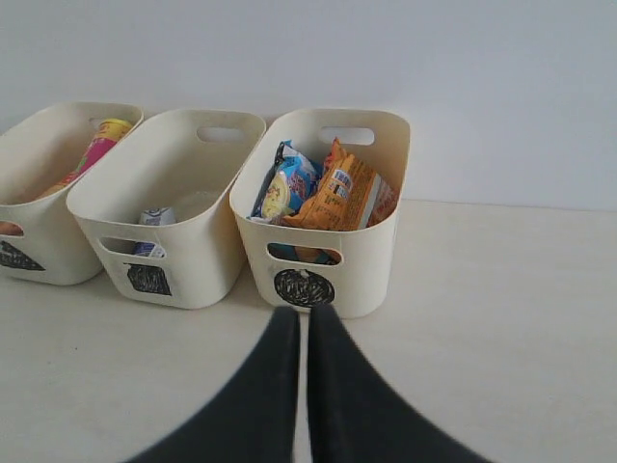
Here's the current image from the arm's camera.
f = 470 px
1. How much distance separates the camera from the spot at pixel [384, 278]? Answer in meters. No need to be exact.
0.52 m
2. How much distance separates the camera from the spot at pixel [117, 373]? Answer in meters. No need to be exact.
0.51 m
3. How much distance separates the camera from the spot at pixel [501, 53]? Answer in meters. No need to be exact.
0.54 m
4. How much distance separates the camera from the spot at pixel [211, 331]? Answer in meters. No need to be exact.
0.54 m
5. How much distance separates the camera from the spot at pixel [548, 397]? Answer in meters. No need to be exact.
0.45 m
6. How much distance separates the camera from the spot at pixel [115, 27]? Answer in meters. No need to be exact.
0.63 m
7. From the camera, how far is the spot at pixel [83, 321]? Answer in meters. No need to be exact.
0.57 m
